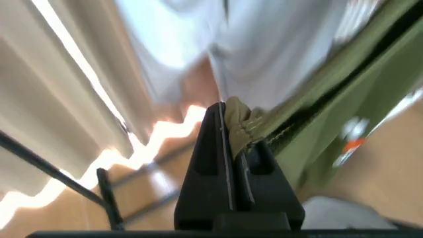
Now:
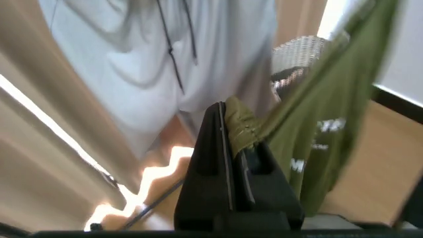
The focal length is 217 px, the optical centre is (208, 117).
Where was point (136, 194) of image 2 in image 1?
[144, 145]
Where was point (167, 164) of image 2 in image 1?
[181, 122]
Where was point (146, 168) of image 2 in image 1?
[159, 121]
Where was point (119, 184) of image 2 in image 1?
[129, 132]
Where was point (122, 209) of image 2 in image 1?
[128, 157]
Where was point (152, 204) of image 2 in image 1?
[160, 162]
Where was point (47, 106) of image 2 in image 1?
[65, 14]
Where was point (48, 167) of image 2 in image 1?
[59, 94]
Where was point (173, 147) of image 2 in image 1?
[191, 106]
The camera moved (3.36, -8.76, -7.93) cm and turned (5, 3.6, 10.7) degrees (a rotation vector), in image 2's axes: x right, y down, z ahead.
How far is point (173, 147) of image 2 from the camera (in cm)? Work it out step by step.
Match in image 1: (191, 106)
Lens distortion: small
Without the rotation = (191, 106) rotated by (-5, -3.6, -10.7) degrees = (177, 129)
Shift in y = 129 - 147 = -18 px
Pixels from centre = 129 - 117 = 12 px
Depth = (focal length · move down - pixels from centre · move ahead) / shift = (217 · (-8.76) - 12 · (-7.93)) / (-18) = (-1900.92 - (-95.16)) / (-18) = -1805.76 / (-18) = 100.3 cm
